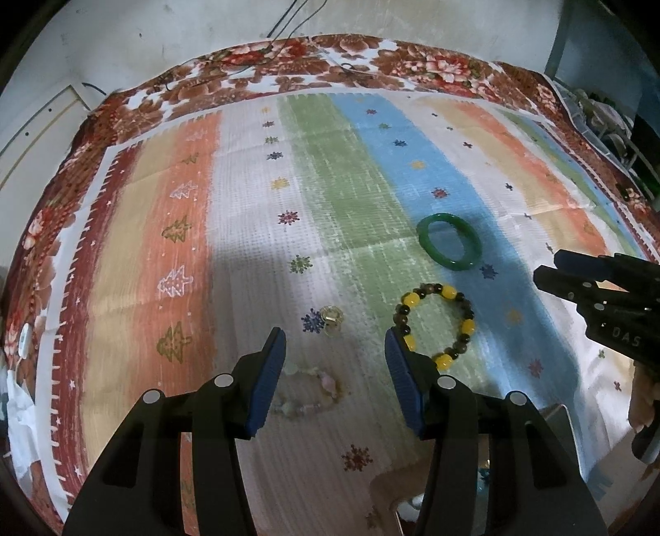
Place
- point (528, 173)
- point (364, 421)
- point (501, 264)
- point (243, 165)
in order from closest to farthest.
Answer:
1. point (364, 421)
2. point (501, 264)
3. point (243, 165)
4. point (528, 173)

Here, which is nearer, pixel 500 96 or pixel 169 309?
pixel 169 309

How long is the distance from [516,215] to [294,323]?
32.8 cm

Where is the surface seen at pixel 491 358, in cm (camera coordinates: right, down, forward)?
(14.5, 8.0, 19.2)

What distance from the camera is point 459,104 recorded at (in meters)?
0.493

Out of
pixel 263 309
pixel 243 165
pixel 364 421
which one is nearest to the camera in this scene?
pixel 364 421

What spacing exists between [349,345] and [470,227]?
19.8 cm

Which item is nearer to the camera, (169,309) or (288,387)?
(288,387)

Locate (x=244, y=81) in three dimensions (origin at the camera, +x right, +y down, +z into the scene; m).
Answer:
(-0.234, -0.499, 0.492)

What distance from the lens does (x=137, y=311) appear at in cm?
20.1

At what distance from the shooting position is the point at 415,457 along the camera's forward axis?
0.151 meters

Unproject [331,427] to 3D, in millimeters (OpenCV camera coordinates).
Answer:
(-3, 116, 163)

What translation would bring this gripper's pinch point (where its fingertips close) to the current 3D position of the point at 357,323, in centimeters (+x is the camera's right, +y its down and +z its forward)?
(1.9, 0.8, 7.8)

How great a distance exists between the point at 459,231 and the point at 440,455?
26.6 cm

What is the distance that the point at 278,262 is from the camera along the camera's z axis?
0.776 ft

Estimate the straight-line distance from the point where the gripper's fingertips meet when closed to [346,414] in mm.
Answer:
83

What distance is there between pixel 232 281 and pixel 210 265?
0.032m

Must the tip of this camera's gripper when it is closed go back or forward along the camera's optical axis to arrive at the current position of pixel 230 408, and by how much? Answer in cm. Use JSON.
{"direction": "back", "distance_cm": 6.5}

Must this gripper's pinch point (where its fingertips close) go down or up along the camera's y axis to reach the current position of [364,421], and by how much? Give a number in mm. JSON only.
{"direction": "down", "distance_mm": 78}

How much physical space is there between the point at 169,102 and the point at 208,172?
1.416ft

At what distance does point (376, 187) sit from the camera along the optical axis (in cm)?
29.5

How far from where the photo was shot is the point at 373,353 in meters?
0.196

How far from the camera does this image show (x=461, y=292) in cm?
21.7

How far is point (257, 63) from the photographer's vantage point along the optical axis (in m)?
0.540

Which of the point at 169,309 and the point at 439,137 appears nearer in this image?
the point at 169,309

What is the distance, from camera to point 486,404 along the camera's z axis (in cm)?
6.6

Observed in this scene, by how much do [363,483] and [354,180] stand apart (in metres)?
0.315
